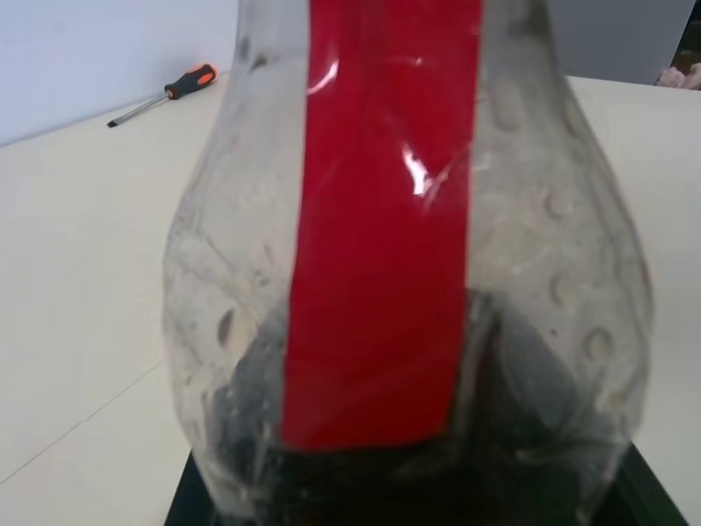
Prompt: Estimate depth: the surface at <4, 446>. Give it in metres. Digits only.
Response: 0.202

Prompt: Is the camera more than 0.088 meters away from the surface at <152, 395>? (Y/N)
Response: Y.

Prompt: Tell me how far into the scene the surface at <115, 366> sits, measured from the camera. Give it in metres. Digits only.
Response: 0.235

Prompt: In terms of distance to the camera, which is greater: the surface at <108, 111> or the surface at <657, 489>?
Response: surface at <108, 111>

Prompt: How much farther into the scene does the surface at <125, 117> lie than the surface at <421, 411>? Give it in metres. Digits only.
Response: 0.485

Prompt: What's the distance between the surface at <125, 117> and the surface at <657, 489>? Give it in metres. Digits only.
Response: 0.642

